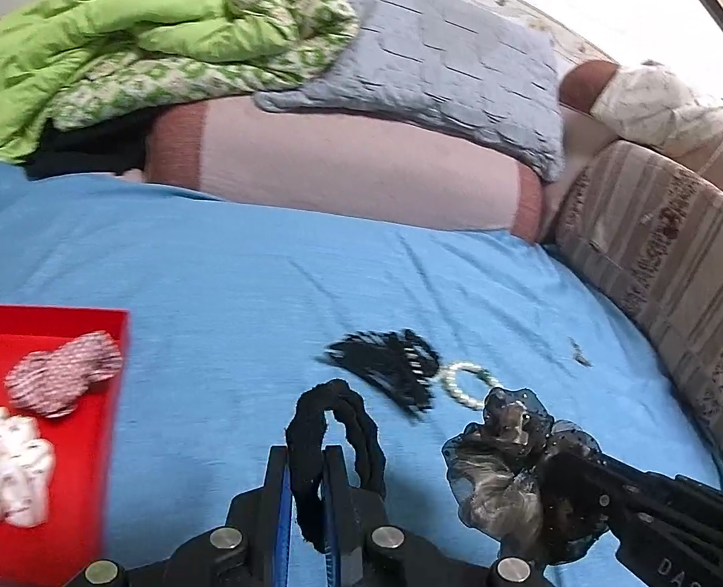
less depth (the surface at (600, 210) vs the surface at (20, 387)):
surface at (20, 387)
depth at the surface at (110, 265) (centimetres):
40.0
estimated depth of the surface at (517, 164) (centimetres):
81.8
camera depth of the surface at (135, 268) (centimetres):
40.8
